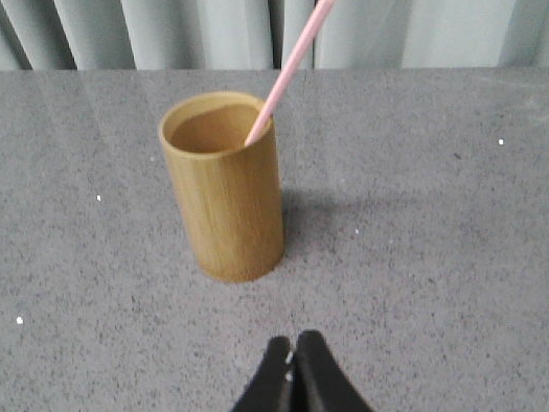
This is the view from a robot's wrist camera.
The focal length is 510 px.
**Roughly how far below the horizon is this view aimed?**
41 deg

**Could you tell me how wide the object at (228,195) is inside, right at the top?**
7.6 cm

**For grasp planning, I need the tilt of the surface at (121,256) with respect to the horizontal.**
0 deg

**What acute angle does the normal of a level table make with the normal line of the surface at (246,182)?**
89 deg

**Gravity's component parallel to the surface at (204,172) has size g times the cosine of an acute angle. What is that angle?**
1 deg

